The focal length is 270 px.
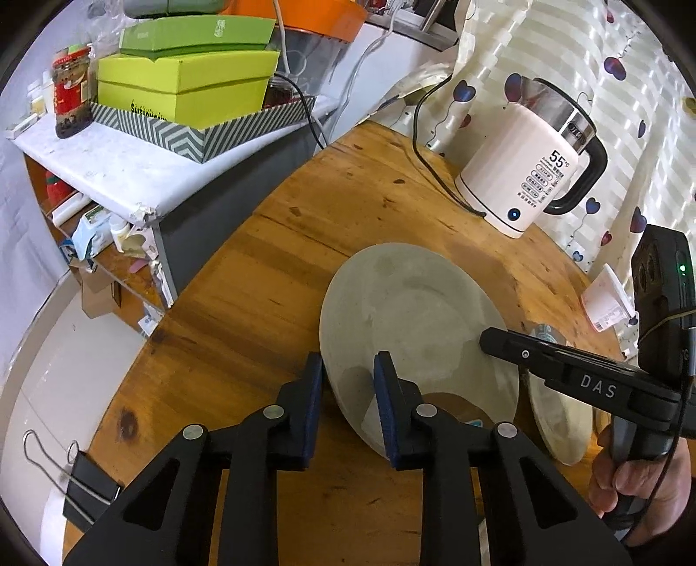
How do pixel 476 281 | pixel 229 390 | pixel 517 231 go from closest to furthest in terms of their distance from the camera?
pixel 229 390, pixel 476 281, pixel 517 231

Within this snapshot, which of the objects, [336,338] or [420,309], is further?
[420,309]

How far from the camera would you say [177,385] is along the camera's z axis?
10.9cm

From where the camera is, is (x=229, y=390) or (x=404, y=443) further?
(x=229, y=390)

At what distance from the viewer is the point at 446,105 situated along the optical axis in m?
0.388

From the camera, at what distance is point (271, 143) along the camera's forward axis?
293mm

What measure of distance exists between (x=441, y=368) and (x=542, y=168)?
0.308 metres

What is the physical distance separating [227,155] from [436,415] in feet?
0.923

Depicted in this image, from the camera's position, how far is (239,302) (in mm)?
147

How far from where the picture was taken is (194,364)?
11.8 centimetres

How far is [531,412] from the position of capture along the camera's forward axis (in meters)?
0.172

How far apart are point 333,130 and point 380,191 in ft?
1.141

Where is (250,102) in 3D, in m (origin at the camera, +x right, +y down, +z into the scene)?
(-0.116, -0.233, 0.251)

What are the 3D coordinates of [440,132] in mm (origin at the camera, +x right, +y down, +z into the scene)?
(184, -310, 430)

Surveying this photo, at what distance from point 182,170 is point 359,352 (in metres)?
0.223

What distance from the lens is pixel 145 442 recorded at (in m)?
0.086

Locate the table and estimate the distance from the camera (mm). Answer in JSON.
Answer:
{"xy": [261, 283], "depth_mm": 159}

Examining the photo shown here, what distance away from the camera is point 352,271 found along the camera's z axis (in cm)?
15.7
